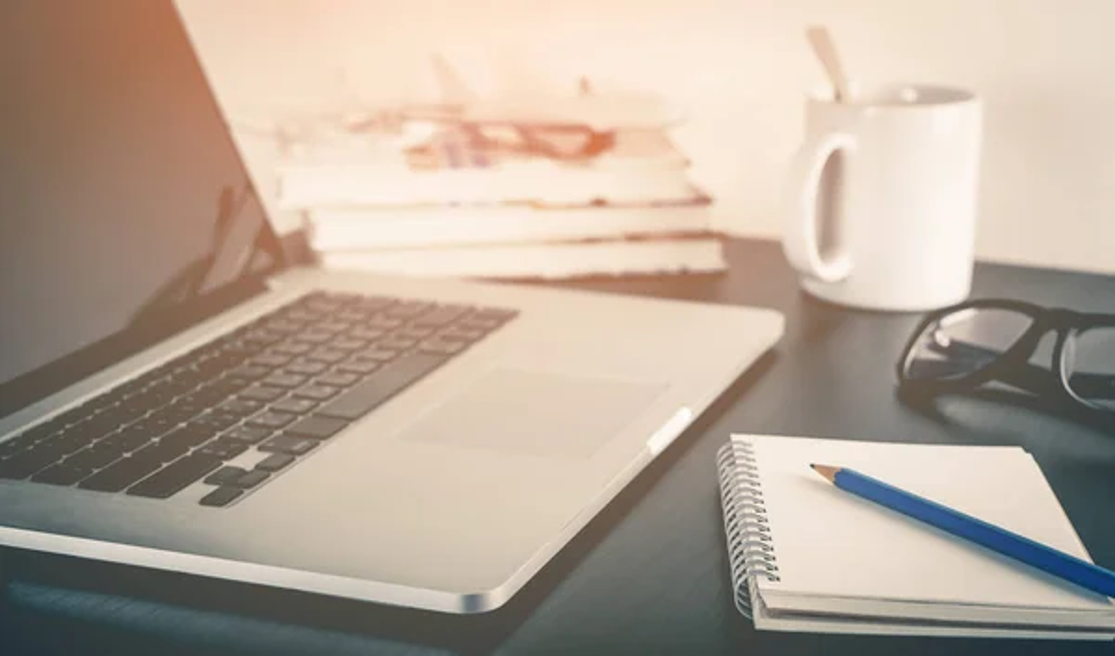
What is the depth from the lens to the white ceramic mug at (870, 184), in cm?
81.5
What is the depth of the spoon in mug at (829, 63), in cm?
83.9
